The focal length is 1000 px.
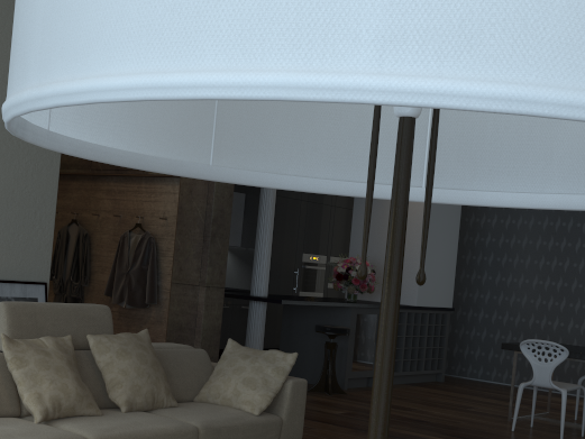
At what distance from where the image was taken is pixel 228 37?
579 millimetres

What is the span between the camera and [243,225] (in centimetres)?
1340

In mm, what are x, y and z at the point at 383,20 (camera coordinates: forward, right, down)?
(555, 49, -108)

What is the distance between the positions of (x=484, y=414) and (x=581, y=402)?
98.5 inches

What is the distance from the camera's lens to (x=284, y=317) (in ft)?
36.8

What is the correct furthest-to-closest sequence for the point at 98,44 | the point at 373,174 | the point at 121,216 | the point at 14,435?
the point at 121,216 > the point at 14,435 > the point at 373,174 > the point at 98,44

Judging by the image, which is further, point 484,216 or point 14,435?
point 484,216

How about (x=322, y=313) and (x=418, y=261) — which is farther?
(x=418, y=261)

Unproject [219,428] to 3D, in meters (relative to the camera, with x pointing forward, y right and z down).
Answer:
(5.40, -0.40, 1.14)

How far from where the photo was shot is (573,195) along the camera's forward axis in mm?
1156

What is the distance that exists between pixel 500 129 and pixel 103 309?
15.4 feet

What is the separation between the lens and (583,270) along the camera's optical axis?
12589 mm

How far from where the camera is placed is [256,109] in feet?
3.98

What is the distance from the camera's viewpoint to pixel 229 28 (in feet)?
1.90

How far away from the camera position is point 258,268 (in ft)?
33.0

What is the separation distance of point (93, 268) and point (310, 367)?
2.77 metres

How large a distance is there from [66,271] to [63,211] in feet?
2.03

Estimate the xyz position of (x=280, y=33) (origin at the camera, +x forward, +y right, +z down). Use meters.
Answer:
(0.57, -0.01, -0.10)

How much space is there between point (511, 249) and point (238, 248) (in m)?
3.56

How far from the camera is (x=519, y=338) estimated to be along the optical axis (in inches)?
511

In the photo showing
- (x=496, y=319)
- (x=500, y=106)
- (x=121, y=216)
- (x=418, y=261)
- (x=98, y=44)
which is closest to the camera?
(x=500, y=106)

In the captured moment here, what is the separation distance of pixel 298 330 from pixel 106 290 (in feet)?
8.50

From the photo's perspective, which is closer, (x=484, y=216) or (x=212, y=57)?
(x=212, y=57)
